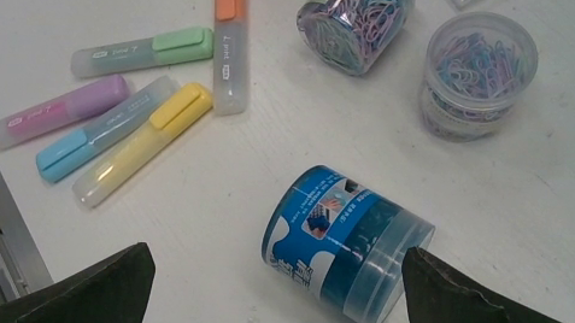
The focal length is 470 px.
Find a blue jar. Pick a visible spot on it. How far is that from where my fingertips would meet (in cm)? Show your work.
Where the fingertips would meet: at (276, 258), depth ≈ 14.9 cm
Blue jar: at (338, 238), depth ≈ 22.6 cm
Forward = object depth - fingertip depth = 22.6 - 14.9 = 7.7 cm
Right of the fingertips ≈ 2.6 cm
Down from the fingertips ≈ -0.1 cm
Straight-line distance = √(forward² + right² + down²) = √(7.7² + 2.6² + (-0.1)²) = 8.1 cm
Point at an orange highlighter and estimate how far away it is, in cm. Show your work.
Pixel: (230, 48)
Opposite edges: (215, 45), (247, 45)
Apparent size = 247 - 215 = 32 px
Actual size ≈ 2.4 cm
Distance = focal length × actual size / apparent size = 470 × 2.4 / 32 = 35.2 cm
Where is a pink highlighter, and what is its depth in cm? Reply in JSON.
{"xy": [97, 97], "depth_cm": 35.0}
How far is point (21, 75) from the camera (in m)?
0.397
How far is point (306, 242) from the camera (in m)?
0.231
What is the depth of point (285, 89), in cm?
33.7
